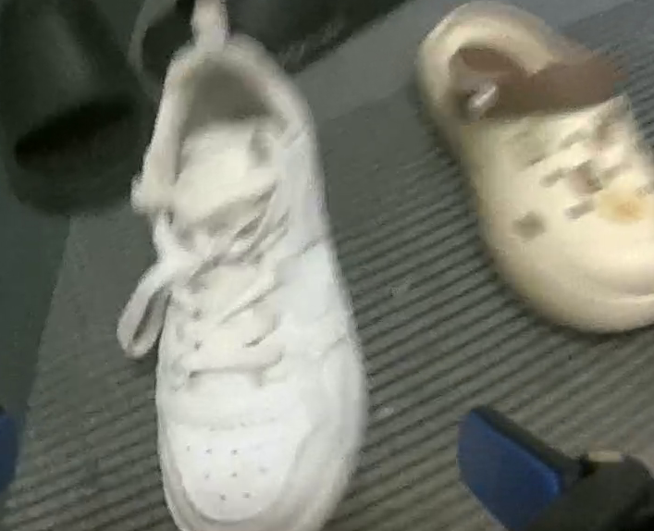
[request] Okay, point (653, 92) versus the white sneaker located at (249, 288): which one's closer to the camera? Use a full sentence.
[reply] Between point (653, 92) and the white sneaker located at (249, 288), the lens is nearest to the white sneaker located at (249, 288).
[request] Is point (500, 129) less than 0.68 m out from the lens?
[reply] yes
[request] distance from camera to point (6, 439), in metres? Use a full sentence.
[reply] From the viewpoint of this photo, point (6, 439) is 0.116 m away.
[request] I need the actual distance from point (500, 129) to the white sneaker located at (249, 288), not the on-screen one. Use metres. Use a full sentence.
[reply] Point (500, 129) and the white sneaker located at (249, 288) sit about 0.182 m from each other.
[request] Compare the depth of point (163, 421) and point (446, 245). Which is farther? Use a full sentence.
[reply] Of point (163, 421) and point (446, 245), the one sitting further away is point (446, 245).
